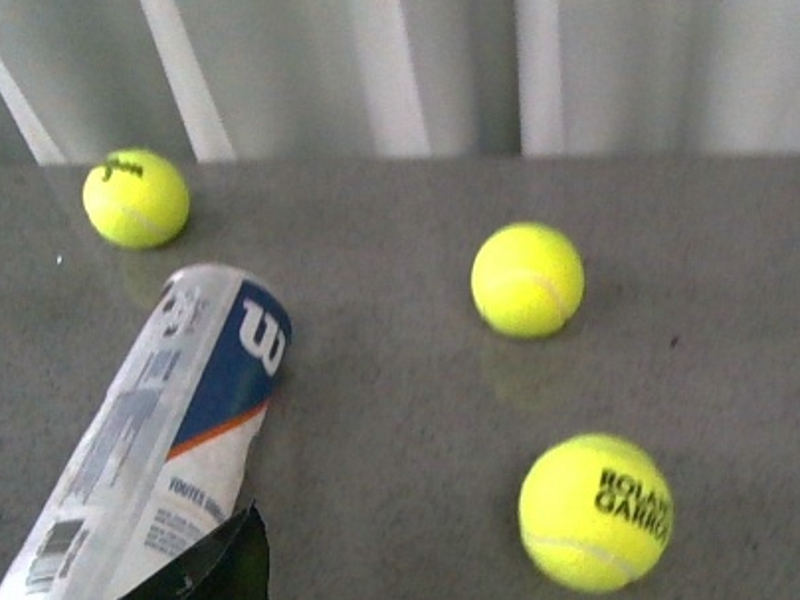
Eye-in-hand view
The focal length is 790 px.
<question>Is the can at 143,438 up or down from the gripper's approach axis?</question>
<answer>Down</answer>
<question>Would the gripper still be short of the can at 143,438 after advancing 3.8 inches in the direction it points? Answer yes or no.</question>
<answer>Yes</answer>
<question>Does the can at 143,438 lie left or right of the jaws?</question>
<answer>Left</answer>
